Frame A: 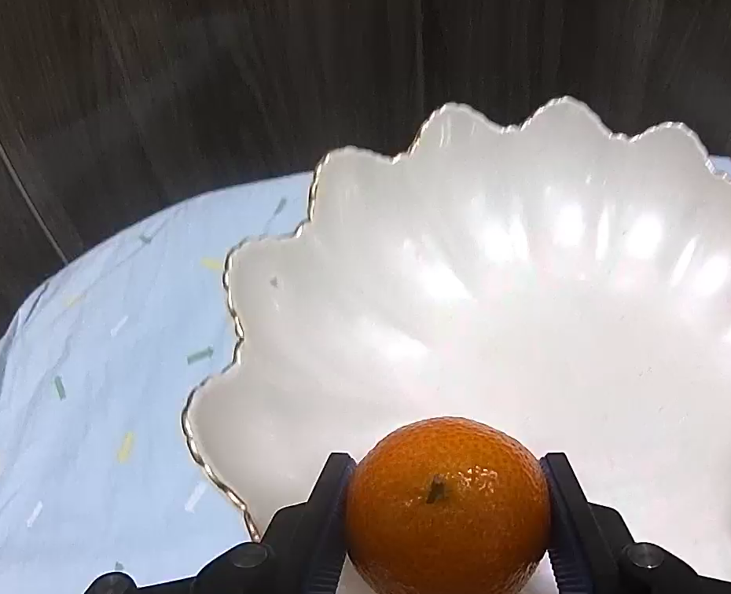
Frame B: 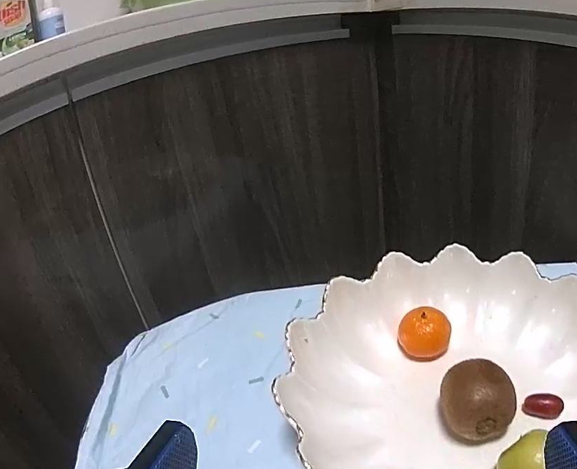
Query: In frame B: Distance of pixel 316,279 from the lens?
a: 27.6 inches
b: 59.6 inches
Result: a
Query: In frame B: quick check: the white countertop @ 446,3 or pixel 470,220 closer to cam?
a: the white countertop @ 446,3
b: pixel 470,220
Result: a
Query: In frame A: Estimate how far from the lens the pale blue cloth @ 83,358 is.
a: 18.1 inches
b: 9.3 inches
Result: b
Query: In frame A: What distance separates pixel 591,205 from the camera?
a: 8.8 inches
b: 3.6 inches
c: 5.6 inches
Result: a
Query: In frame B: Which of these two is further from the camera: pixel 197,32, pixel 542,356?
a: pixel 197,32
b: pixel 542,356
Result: a
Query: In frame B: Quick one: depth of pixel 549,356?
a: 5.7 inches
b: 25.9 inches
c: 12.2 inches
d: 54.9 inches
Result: c
